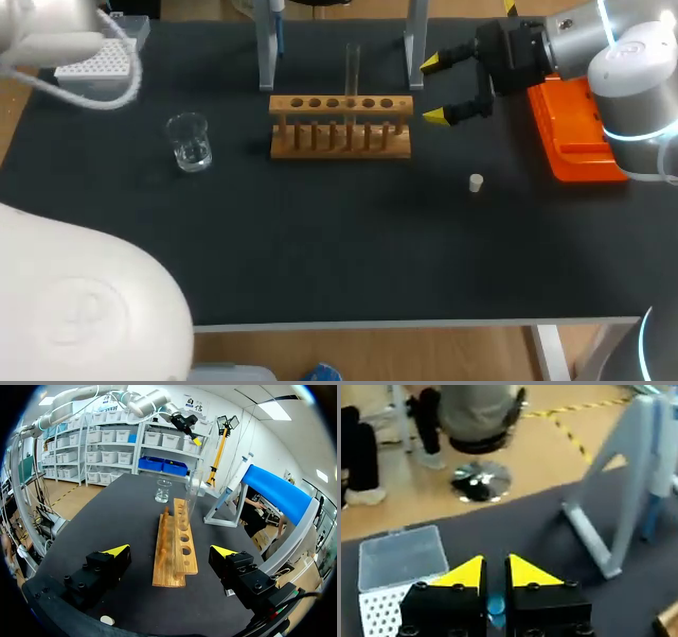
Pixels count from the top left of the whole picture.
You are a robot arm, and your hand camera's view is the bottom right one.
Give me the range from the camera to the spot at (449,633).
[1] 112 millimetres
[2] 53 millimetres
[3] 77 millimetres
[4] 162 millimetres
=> [3]
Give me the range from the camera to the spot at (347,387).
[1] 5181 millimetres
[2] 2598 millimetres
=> [2]
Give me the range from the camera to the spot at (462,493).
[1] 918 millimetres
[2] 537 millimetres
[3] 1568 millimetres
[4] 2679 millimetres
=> [3]
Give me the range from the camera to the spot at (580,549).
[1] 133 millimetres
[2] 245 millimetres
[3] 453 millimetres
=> [3]
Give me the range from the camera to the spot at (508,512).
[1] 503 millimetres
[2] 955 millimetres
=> [1]
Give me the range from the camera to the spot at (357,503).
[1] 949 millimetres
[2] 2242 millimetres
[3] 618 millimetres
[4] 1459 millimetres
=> [4]
